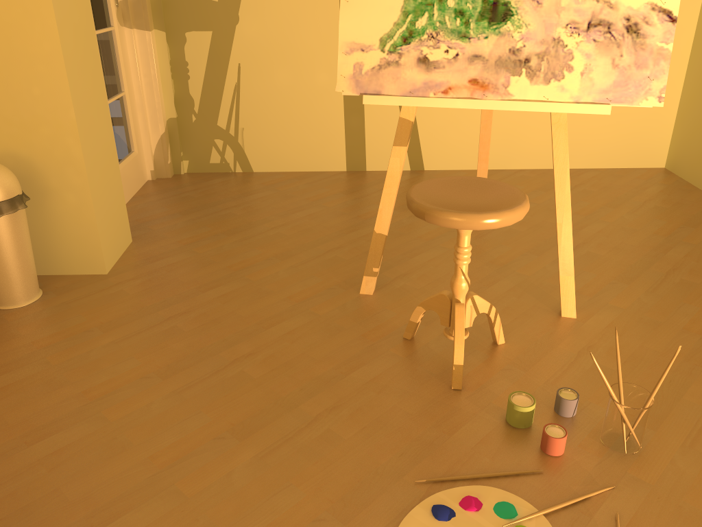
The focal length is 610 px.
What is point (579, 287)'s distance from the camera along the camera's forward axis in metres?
2.39

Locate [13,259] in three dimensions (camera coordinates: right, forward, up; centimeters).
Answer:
(-122, 220, 1)

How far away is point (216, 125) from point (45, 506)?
2632 mm

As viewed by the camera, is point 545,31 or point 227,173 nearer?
point 545,31

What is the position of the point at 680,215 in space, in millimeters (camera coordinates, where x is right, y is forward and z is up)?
(1668, 3079, 245)

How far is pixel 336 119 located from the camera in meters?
3.65

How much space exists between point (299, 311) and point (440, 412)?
0.72 m

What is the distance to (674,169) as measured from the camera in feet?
12.2

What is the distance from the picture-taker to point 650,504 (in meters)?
1.42

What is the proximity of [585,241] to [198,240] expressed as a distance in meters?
1.79

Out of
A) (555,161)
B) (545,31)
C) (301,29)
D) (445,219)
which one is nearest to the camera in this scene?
(445,219)

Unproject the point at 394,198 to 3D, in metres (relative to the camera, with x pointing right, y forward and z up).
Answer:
(0.16, 2.22, 0.24)

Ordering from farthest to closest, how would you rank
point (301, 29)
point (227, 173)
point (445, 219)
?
1. point (227, 173)
2. point (301, 29)
3. point (445, 219)

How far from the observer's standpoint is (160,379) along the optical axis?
73.4 inches

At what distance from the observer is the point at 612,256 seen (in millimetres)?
2635

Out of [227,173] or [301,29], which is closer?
[301,29]

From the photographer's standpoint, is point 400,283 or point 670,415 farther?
point 400,283

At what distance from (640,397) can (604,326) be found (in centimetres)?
58

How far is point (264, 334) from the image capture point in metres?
2.09

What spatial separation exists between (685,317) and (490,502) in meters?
1.21

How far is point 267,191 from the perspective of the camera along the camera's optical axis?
3.44 metres

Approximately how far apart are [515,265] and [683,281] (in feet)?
2.13

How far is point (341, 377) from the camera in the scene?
6.12 feet
